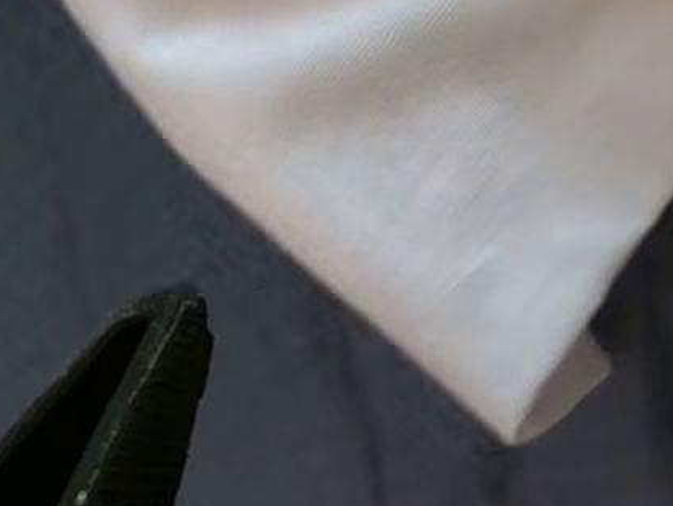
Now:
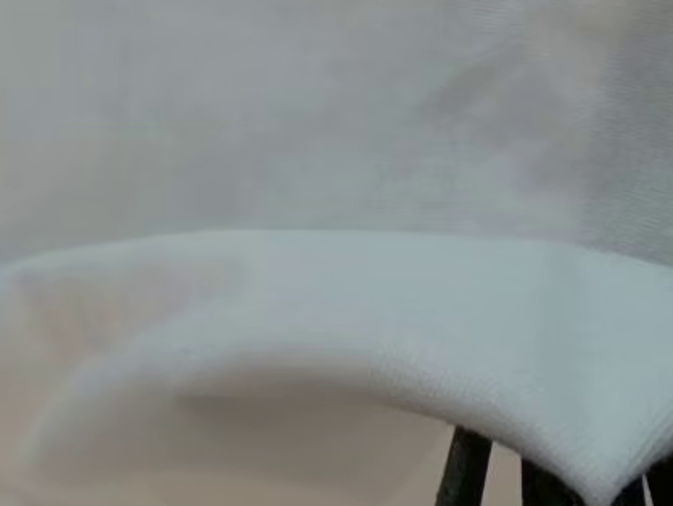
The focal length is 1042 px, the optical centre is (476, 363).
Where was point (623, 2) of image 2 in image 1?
out of view
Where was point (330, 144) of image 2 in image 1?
out of view
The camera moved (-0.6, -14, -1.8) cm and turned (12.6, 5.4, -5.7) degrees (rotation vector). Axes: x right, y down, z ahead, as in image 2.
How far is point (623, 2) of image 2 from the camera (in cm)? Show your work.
Same point in image 1: out of view, so can't triangulate
Depth by eye: about 15.3 cm
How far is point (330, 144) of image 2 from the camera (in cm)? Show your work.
Same point in image 1: out of view, so can't triangulate
Depth by eye: about 17.6 cm
